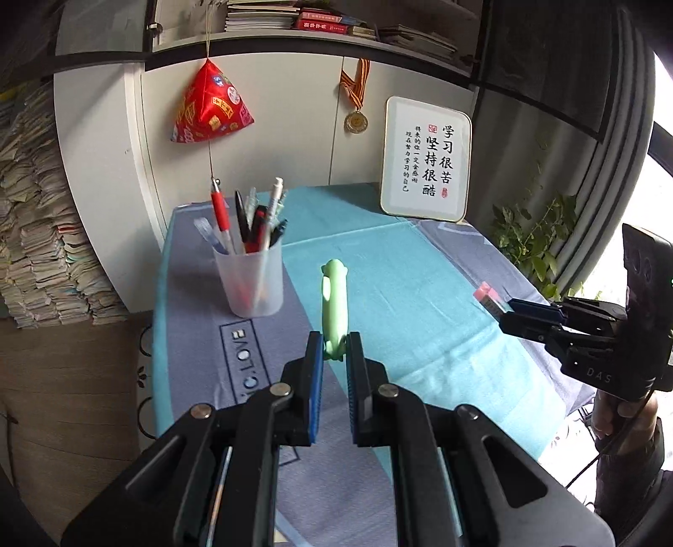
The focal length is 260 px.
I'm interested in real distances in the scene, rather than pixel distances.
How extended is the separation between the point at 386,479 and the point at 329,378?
11.4 cm

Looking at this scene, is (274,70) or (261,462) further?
(274,70)

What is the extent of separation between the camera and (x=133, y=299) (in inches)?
26.98

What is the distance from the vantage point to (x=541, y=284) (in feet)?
2.064

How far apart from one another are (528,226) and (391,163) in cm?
53.8

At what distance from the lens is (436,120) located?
0.418 meters

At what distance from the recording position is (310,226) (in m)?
0.417

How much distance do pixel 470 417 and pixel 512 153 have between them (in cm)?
97.2

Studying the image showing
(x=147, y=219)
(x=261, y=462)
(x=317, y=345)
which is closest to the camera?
(x=261, y=462)

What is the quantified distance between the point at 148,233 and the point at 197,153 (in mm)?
260

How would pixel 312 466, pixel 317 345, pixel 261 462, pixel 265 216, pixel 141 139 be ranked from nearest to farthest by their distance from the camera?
1. pixel 261 462
2. pixel 317 345
3. pixel 312 466
4. pixel 265 216
5. pixel 141 139

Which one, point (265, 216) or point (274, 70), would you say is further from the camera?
point (274, 70)

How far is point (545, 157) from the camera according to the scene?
1.849 feet

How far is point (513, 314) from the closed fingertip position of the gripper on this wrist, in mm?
140

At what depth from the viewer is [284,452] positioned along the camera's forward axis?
17.7 cm

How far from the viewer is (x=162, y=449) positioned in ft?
0.143

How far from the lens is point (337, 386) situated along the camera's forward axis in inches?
9.08

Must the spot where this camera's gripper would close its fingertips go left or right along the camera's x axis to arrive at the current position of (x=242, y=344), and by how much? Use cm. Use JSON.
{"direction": "left", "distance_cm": 10.0}

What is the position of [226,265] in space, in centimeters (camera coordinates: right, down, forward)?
(-10.2, -0.8, 22.1)

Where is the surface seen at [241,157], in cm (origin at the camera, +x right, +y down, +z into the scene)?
(-25.7, -31.3, 60.5)

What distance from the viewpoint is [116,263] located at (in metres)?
0.574

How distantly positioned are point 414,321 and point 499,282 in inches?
7.83

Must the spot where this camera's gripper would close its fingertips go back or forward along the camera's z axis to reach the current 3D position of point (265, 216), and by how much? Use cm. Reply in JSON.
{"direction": "forward", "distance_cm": 9.5}

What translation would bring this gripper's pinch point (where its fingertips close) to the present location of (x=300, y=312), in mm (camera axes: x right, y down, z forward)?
(-43, 9, 161)

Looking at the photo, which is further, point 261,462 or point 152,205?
point 152,205

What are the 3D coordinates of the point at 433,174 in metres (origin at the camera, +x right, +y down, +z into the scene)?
(0.187, -0.195, 0.454)

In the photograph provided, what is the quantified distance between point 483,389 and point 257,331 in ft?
0.859
